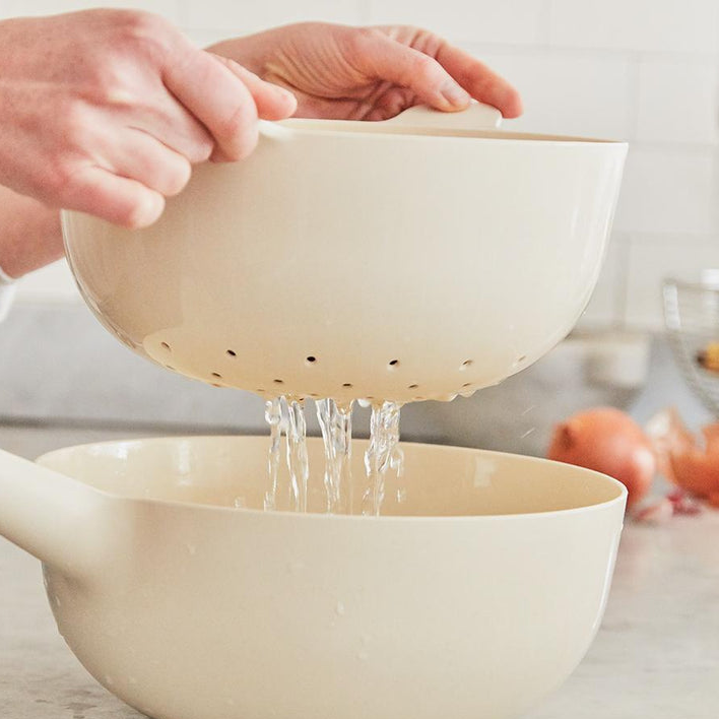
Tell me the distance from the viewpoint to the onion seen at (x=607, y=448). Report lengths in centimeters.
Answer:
136.3 cm
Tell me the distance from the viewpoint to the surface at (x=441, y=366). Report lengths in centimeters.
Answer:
74.2 cm
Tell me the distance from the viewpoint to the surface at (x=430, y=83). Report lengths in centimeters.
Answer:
88.7 cm
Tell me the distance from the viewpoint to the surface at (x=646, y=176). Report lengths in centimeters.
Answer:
175.6 cm
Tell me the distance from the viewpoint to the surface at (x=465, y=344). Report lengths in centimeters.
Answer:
73.4 cm
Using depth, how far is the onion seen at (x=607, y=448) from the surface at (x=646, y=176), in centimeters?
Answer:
46.0 cm
